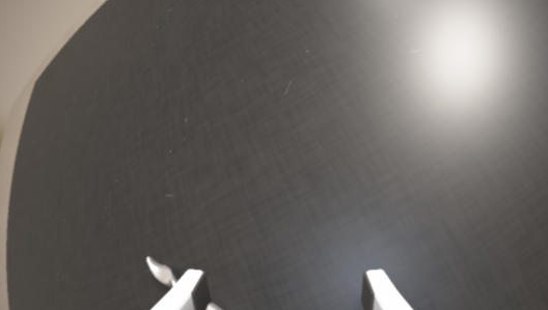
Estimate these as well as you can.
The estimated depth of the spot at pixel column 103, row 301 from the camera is 22 cm.
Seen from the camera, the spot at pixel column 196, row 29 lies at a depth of 30 cm.
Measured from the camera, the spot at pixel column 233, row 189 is 20 cm away.
